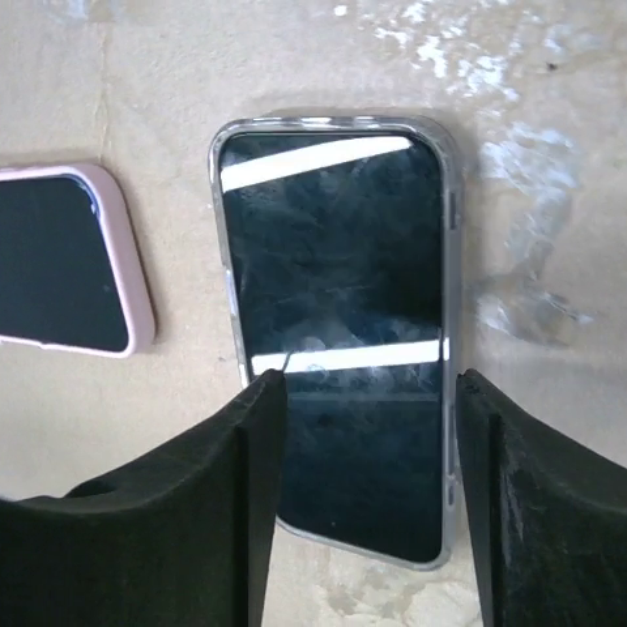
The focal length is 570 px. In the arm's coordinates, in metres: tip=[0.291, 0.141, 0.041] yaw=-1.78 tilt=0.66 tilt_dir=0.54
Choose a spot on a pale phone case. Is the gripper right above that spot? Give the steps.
Pale phone case: at (92, 175)
Going straight down, the gripper lands at: (406, 348)
Error right in the image ≈ -0.119 m
Error up in the image ≈ 0.042 m
Image right, in the arm's axes = (cos(yaw), sin(yaw)) = (cos(-1.78), sin(-1.78)) = (-0.208, -0.978)
Image up, in the arm's axes = (-sin(yaw), cos(yaw)) = (0.978, -0.208)
Move = error right · image right + error up · image up = -0.119 · (-0.208, -0.978) + 0.042 · (0.978, -0.208) = (0.066, 0.108) m
Goal = tip + move = (0.291, 0.141) + (0.066, 0.108) = (0.357, 0.249) m
Length of the move = √(0.066² + 0.108²) = 0.127 m
Lined up (within 0.02 m)? 0.127 ≥ 0.02, so no
